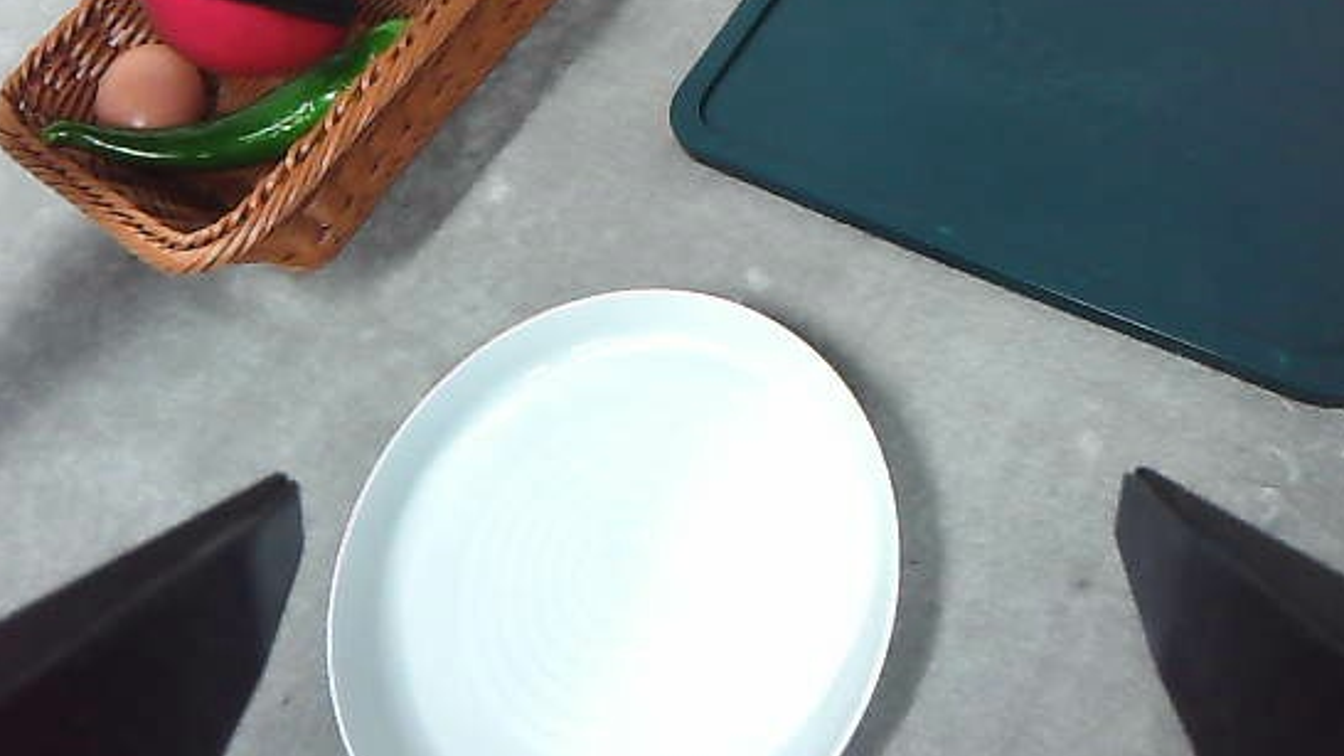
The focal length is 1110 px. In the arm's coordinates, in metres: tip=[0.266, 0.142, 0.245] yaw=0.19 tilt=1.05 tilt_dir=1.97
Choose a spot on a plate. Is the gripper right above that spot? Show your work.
Plate: at (616, 602)
Spot straight below the gripper: below the image
Error right in the image ≈ -0.103 m
Error up in the image ≈ 0.068 m
Image right, in the arm's axes = (cos(yaw), sin(yaw)) = (cos(0.19), sin(0.19)) = (0.982, 0.189)
Image up, in the arm's axes = (-sin(yaw), cos(yaw)) = (-0.189, 0.982)
Move = error right × image right + error up × image up = -0.103 × (0.982, 0.189) + 0.068 × (-0.189, 0.982) = (-0.114, 0.047) m
New position = tip + move = (0.266, 0.142) + (-0.114, 0.047) = (0.152, 0.189) m
Length of the move = √((-0.114)² + 0.047²) = 0.123 m
Lined up (within 0.02 m)? 0.123 ≥ 0.02, so no
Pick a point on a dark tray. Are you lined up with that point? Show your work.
Dark tray: at (1190, 131)
Spot straight below the gripper: below the image
Error right in the image ≈ 0.098 m
Error up in the image ≈ 0.201 m
Image right, in the arm's axes = (cos(yaw), sin(yaw)) = (cos(0.19), sin(0.19)) = (0.982, 0.189)
Image up, in the arm's axes = (-sin(yaw), cos(yaw)) = (-0.189, 0.982)
Move = error right × image right + error up × image up = 0.098 × (0.982, 0.189) + 0.201 × (-0.189, 0.982) = (0.058, 0.216) m
New position = tip + move = (0.266, 0.142) + (0.058, 0.216) = (0.324, 0.358) m
Length of the move = √(0.058² + 0.216²) = 0.224 m
Lined up (within 0.02 m)? 0.224 ≥ 0.02, so no
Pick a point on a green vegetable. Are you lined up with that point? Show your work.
Green vegetable: at (254, 134)
Spot straight below the gripper: below the image
Error right in the image ≈ -0.253 m
Error up in the image ≈ 0.262 m
Image right, in the arm's axes = (cos(yaw), sin(yaw)) = (cos(0.19), sin(0.19)) = (0.982, 0.189)
Image up, in the arm's axes = (-sin(yaw), cos(yaw)) = (-0.189, 0.982)
Move = error right × image right + error up × image up = -0.253 × (0.982, 0.189) + 0.262 × (-0.189, 0.982) = (-0.298, 0.209) m
New position = tip + move = (0.266, 0.142) + (-0.298, 0.209) = (-0.032, 0.351) m
Length of the move = √((-0.298)² + 0.209²) = 0.364 m
Lined up (within 0.02 m)? 0.364 ≥ 0.02, so no
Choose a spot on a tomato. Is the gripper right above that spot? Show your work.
Tomato: at (227, 35)
Spot straight below the gripper: below the image
Error right in the image ≈ -0.254 m
Error up in the image ≈ 0.292 m
Image right, in the arm's axes = (cos(yaw), sin(yaw)) = (cos(0.19), sin(0.19)) = (0.982, 0.189)
Image up, in the arm's axes = (-sin(yaw), cos(yaw)) = (-0.189, 0.982)
Move = error right × image right + error up × image up = -0.254 × (0.982, 0.189) + 0.292 × (-0.189, 0.982) = (-0.305, 0.239) m
New position = tip + move = (0.266, 0.142) + (-0.305, 0.239) = (-0.039, 0.381) m
Length of the move = √((-0.305)² + 0.239²) = 0.387 m
Lined up (within 0.02 m)? 0.387 ≥ 0.02, so no
